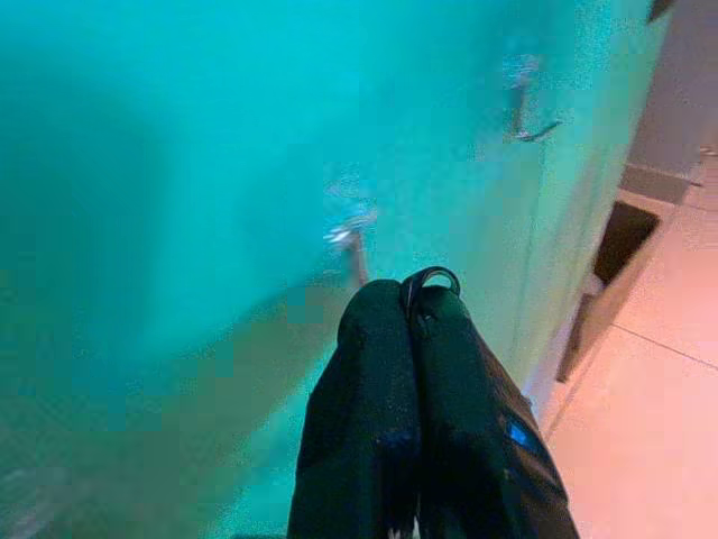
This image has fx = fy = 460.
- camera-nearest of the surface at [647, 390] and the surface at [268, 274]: The surface at [268, 274]
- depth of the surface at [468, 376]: 7cm
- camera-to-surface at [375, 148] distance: 11cm
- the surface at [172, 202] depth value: 7cm
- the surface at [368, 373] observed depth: 7cm
